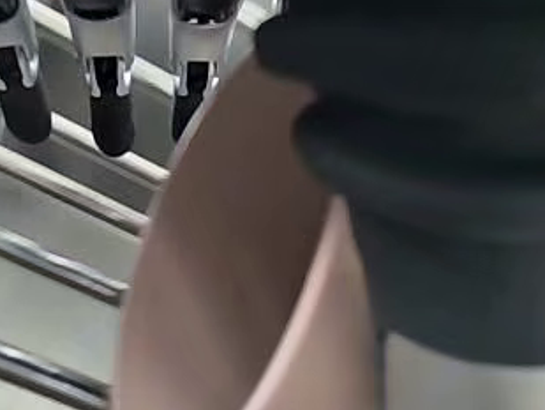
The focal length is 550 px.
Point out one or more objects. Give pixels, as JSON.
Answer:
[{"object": "cup", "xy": [247, 310]}]

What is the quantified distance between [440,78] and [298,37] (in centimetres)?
1.4

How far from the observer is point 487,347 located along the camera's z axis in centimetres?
5.1

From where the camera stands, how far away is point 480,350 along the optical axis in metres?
0.051

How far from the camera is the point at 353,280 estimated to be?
6.2cm

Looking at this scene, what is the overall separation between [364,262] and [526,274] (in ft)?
0.048

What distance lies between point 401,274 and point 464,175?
0.43 inches

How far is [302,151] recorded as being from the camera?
6.0 centimetres

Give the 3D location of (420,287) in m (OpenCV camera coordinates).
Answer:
(0.014, 0.008, 0.053)

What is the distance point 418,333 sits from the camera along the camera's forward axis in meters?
0.053

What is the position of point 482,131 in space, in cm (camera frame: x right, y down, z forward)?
(1.7, -0.6, 5.0)

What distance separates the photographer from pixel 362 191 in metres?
0.055

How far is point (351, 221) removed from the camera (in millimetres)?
59

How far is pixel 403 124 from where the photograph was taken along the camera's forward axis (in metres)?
0.053
